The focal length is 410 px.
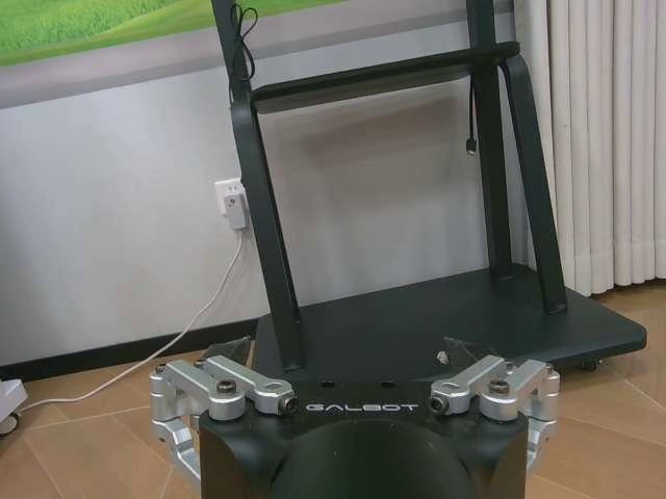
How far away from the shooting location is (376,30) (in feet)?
3.080

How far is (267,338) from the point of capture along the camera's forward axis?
2.989 feet

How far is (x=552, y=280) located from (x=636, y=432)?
0.284m

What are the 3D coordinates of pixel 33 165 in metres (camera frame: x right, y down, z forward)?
(-0.711, -0.208, 0.972)

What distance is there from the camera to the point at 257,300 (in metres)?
1.094

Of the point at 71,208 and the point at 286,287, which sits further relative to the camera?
the point at 71,208

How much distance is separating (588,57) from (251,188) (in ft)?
2.442

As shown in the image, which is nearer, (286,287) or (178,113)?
(286,287)

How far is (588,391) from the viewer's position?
693mm

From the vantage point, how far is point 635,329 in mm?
692

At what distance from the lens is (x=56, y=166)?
97.6cm

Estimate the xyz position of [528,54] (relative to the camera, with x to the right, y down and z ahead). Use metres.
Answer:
(0.425, -0.422, 0.862)

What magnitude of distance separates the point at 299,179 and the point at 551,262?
589 mm

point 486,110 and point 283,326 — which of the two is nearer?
point 283,326

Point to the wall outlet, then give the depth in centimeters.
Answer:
[231,198], 99.4 centimeters

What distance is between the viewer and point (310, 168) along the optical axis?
1010 mm

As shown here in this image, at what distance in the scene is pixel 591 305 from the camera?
792mm

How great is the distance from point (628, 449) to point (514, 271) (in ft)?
1.624
